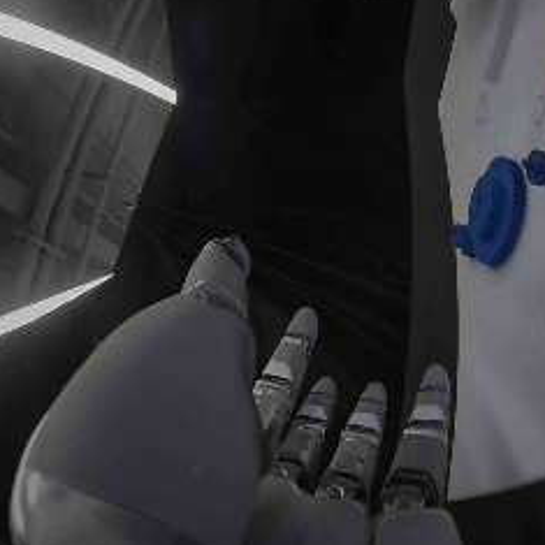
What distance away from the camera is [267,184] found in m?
1.413

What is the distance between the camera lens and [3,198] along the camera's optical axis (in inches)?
60.71

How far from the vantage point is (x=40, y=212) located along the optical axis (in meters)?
1.661

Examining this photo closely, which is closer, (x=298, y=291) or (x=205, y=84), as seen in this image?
(x=298, y=291)

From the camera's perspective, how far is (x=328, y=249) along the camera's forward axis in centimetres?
130.0

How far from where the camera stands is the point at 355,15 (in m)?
1.104

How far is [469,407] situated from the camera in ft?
0.609

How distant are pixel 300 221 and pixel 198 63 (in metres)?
0.867

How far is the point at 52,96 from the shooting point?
173.6 centimetres

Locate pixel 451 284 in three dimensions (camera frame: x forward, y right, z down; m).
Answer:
(0.274, 0.166, 0.008)

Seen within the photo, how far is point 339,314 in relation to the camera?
3.829 ft

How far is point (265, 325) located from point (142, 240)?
0.728 metres

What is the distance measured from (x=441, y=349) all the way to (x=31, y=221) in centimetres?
223.8

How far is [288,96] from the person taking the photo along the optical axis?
4.923 feet

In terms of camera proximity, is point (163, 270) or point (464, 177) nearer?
point (464, 177)

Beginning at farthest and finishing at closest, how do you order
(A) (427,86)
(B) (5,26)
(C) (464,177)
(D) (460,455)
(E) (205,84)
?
(E) (205,84), (B) (5,26), (A) (427,86), (C) (464,177), (D) (460,455)

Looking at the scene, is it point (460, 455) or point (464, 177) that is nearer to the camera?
point (460, 455)

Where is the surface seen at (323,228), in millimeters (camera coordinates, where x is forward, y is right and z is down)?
(1337, 216, -147)

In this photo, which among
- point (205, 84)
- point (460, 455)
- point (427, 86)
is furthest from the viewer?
point (205, 84)

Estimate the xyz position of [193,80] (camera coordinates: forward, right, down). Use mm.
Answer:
(1593, -406, -861)

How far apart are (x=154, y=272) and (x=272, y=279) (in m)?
0.550

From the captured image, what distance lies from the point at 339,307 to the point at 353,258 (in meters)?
0.188

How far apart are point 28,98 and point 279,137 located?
5.578ft
